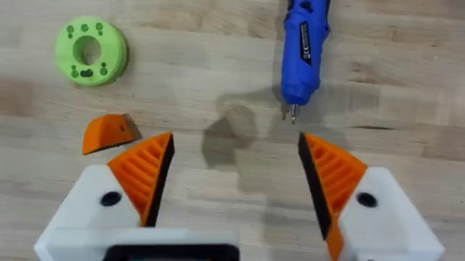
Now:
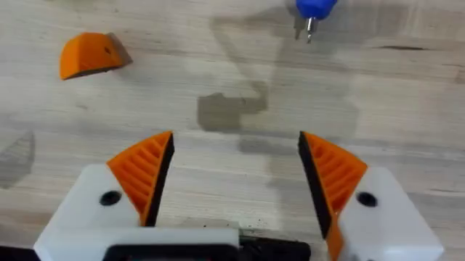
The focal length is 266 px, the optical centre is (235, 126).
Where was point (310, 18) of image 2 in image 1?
[293, 105]
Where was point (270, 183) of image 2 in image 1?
[265, 252]
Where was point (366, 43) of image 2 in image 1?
[342, 123]
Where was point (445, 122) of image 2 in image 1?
[420, 192]
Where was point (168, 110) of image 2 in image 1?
[170, 180]
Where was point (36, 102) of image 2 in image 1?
[50, 172]
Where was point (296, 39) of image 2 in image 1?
[283, 120]
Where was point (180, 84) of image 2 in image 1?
[182, 157]
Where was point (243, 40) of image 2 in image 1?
[238, 120]
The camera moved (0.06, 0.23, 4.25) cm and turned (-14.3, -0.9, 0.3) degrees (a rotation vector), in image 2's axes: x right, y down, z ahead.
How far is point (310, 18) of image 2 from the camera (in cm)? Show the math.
Same point in image 1: (293, 105)
Lens distortion: small
With the camera's turn undone = (293, 105) rotated by (14.3, 0.9, -0.3) degrees = (300, 35)
Disparity in y = 35 - 18 = 17 px
Pixels from centre = 35 - 126 = -91 px
Depth = (focal length * move down - pixels from centre * move ahead) / disparity = (266 * 0.23 - (-91) * 4.25) / 17 = (61.18 - (-386.75)) / 17 = 447.93 / 17 = 26.3 cm
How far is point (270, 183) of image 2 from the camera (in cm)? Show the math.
Same point in image 1: (265, 252)
Lens distortion: small
With the camera's turn undone = (265, 252) rotated by (14.3, 0.9, -0.3) degrees = (267, 178)
Disparity in y = 178 - 183 = -5 px, too small to triangulate
Estimated depth ~ 36.5 cm
